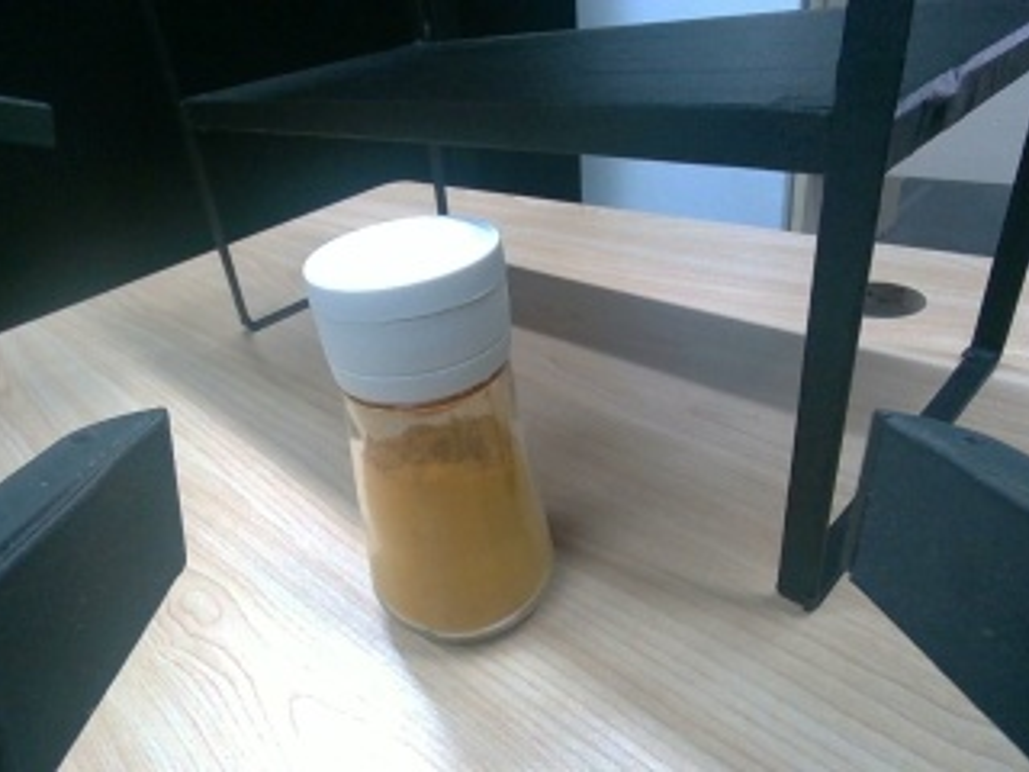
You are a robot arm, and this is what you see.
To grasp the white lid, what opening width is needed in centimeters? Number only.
6
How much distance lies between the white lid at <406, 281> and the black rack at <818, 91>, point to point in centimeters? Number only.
14
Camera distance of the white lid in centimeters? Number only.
22
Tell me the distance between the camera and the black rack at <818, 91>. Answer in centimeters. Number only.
21
